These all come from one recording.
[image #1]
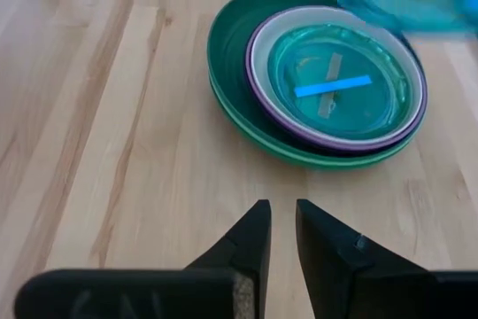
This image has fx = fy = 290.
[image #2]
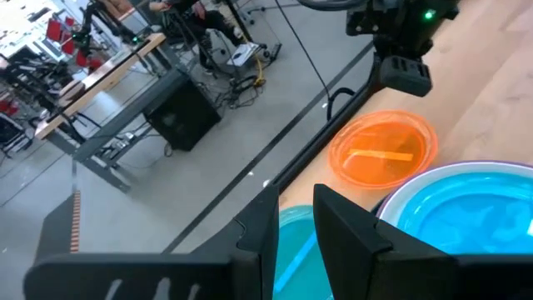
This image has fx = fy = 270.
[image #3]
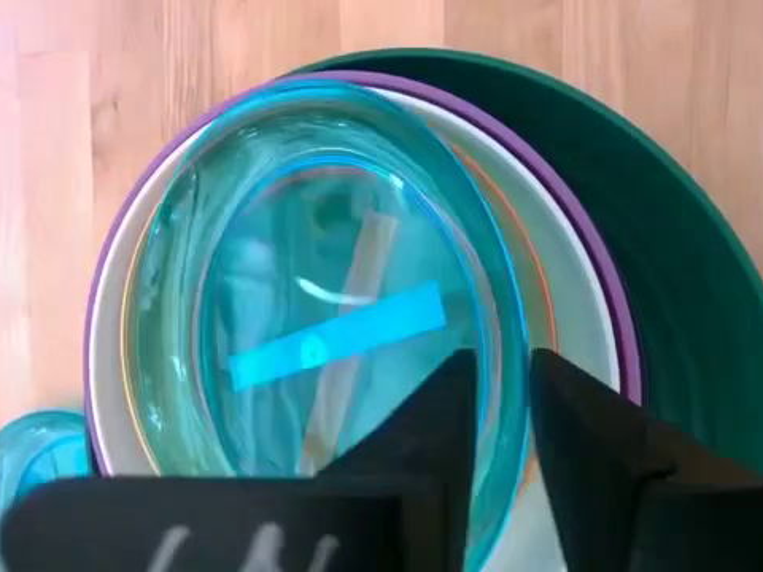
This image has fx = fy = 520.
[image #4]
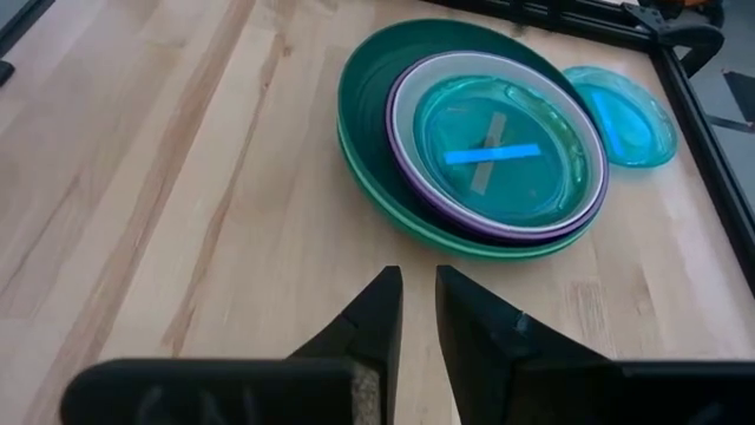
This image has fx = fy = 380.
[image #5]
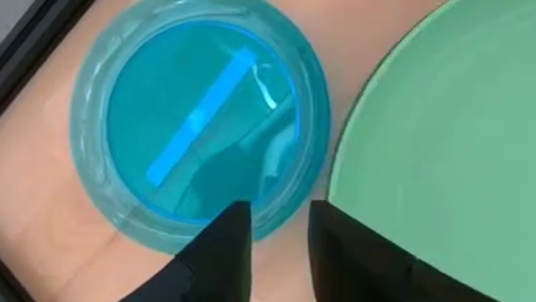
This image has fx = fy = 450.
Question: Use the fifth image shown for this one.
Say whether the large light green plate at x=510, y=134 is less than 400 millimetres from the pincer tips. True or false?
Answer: True.

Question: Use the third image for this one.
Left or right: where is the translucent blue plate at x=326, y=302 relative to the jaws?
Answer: Left.

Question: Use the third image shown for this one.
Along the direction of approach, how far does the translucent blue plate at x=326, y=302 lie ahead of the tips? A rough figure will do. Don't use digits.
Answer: Sixty-eight millimetres.

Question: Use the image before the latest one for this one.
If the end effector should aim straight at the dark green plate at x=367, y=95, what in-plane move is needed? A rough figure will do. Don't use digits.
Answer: Left: twenty-one millimetres, then up: thirty-eight millimetres.

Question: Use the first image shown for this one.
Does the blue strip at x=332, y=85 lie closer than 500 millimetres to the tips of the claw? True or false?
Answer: True.

